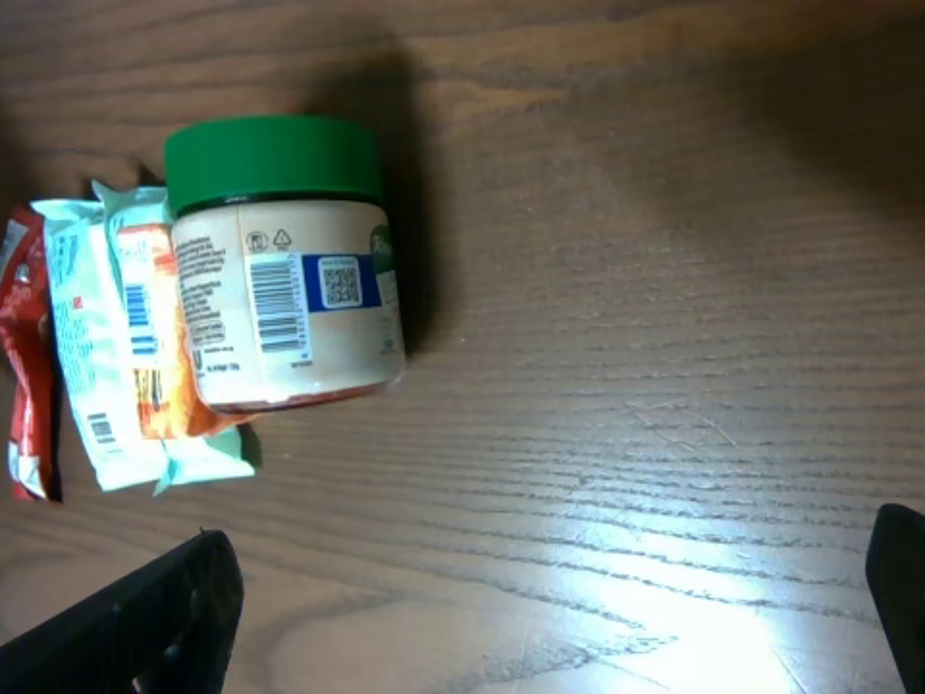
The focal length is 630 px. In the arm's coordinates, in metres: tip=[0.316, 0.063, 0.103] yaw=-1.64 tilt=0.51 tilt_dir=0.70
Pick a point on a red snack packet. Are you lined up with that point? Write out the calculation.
Red snack packet: at (24, 290)
Where the gripper would land: (668, 430)
Offset right in the image ≈ -0.296 m
Offset up in the image ≈ 0.045 m
Image right, in the arm's axes = (cos(yaw), sin(yaw)) = (cos(-1.64), sin(-1.64)) = (-0.069, -0.998)
Image up, in the arm's axes = (-sin(yaw), cos(yaw)) = (0.998, -0.069)
Move = offset right × image right + offset up × image up = -0.296 × (-0.069, -0.998) + 0.045 × (0.998, -0.069) = (0.065, 0.292) m
New position = tip + move = (0.316, 0.063) + (0.065, 0.292) = (0.381, 0.355) m
Length of the move = √(0.065² + 0.292²) = 0.299 m
Lined up (within 0.02 m)? 0.299 ≥ 0.02, so no
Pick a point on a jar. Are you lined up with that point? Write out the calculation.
Jar: at (280, 234)
Where the gripper would land: (668, 430)
Offset right in the image ≈ -0.102 m
Offset up in the image ≈ 0.060 m
Image right, in the arm's axes = (cos(yaw), sin(yaw)) = (cos(-1.64), sin(-1.64)) = (-0.069, -0.998)
Image up, in the arm's axes = (-sin(yaw), cos(yaw)) = (0.998, -0.069)
Move = offset right × image right + offset up × image up = -0.102 × (-0.069, -0.998) + 0.060 × (0.998, -0.069) = (0.067, 0.098) m
New position = tip + move = (0.316, 0.063) + (0.067, 0.098) = (0.383, 0.161) m
Length of the move = √(0.067² + 0.098²) = 0.119 m
Lined up (within 0.02 m)? 0.119 ≥ 0.02, so no
